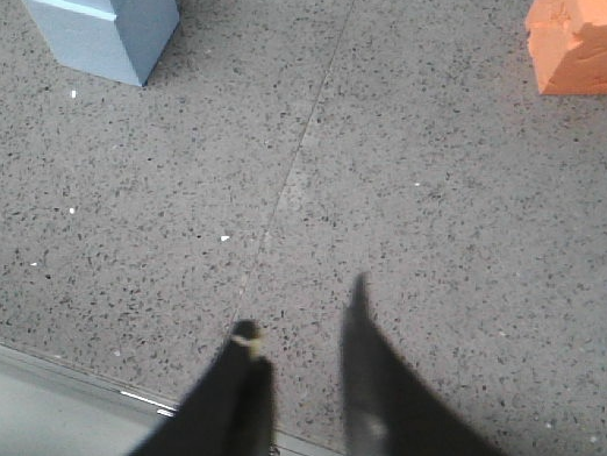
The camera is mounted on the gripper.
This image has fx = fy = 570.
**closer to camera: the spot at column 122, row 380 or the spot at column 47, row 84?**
the spot at column 122, row 380

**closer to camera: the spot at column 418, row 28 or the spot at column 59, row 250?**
the spot at column 59, row 250

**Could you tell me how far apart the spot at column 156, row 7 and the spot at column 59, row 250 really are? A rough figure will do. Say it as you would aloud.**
sixteen centimetres

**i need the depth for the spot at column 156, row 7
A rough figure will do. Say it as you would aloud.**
thirty-five centimetres

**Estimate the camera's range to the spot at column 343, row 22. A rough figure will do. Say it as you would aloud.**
thirty-eight centimetres

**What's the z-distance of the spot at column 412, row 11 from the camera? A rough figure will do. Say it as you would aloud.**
thirty-eight centimetres

